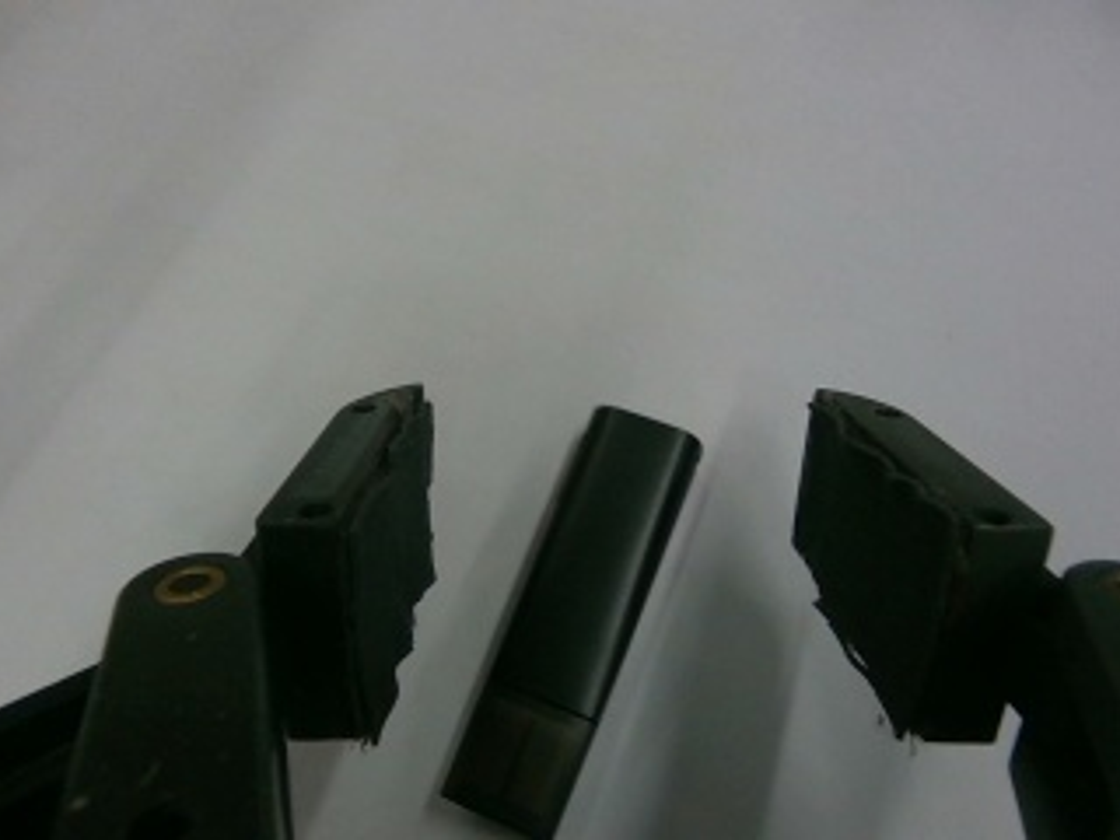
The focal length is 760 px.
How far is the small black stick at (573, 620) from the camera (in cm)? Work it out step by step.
Physical size: about 1.7 cm
Endpoints: (517, 599), (628, 642)
Size in the image = sqrt((628 - 517)^2 + (642 - 599)^2) = 119 px
Distance = focal length * physical size / size in the image = 760 * 1.7 / 119 = 10.9 cm
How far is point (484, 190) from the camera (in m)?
0.155
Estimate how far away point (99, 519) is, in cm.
12.5
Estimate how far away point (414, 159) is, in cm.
15.9
